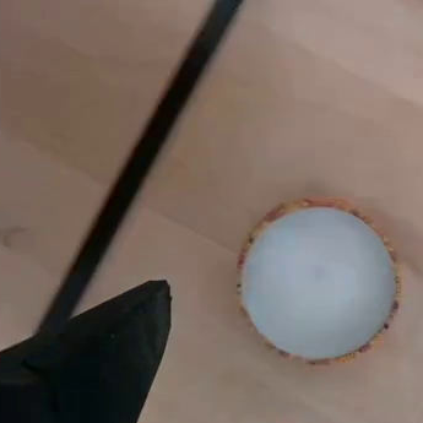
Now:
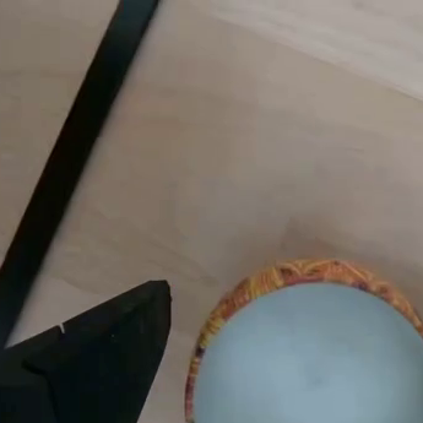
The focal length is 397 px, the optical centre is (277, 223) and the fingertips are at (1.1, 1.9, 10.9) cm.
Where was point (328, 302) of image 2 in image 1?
[332, 221]
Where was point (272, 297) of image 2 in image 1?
[299, 214]
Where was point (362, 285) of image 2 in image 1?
[354, 212]
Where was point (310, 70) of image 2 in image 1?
[335, 75]
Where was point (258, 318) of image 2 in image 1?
[289, 227]
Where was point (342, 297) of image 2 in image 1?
[341, 218]
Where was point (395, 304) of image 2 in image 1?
[373, 227]
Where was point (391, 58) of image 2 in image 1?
[392, 71]
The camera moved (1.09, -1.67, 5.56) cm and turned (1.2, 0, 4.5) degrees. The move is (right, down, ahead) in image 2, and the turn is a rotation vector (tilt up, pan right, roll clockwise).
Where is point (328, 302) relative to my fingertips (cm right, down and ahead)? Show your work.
Match in image 1: (332, 221)
Lens distortion: small
Without the rotation = (332, 221) rotated by (-1.2, 0, -4.5) degrees = (332, 225)
Shift in y = 225 - 302 = -77 px
Pixels from centre = 225 - 223 = 2 px
Depth = (focal length * move down - pixels from centre * move ahead) / shift = (397 * (-1.67) - 2 * 5.56) / (-77) = (-662.99 - 11.12) / (-77) = -674.11 / (-77) = 8.8 cm
Right of the camera = (x - centre x) * depth / focal length = (328 - 277) * 8.8 / 397 = 1.1 cm
Down from the camera = (y - centre y) * depth / focal length = (302 - 223) * 8.8 / 397 = 1.8 cm
Offset = (right, down, depth) - fingertips = (1.1, 1.8, 8.8) - (1.1, 1.9, 10.9) = (0.0, -0.1, -2.1) cm
Would the fingertips close on that exact spot? yes
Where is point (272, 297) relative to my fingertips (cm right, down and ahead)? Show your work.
Match in image 1: (299, 214)
Lens distortion: small
Without the rotation = (299, 214) rotated by (-1.2, 0, -4.5) degrees = (299, 221)
Shift in y = 221 - 297 = -76 px
Pixels from centre = 221 - 223 = -2 px
Depth = (focal length * move down - pixels from centre * move ahead) / shift = (397 * (-1.67) - (-2) * 5.56) / (-76) = (-662.99 - (-11.12)) / (-76) = -651.87 / (-76) = 8.6 cm
Right of the camera = (x - centre x) * depth / focal length = (272 - 277) * 8.6 / 397 = -0.1 cm
Down from the camera = (y - centre y) * depth / focal length = (297 - 223) * 8.6 / 397 = 1.6 cm
Offset = (right, down, depth) - fingertips = (-0.1, 1.6, 8.6) - (1.1, 1.9, 10.9) = (-1.2, -0.3, -2.3) cm
Would the fingertips close on that exact spot? maybe
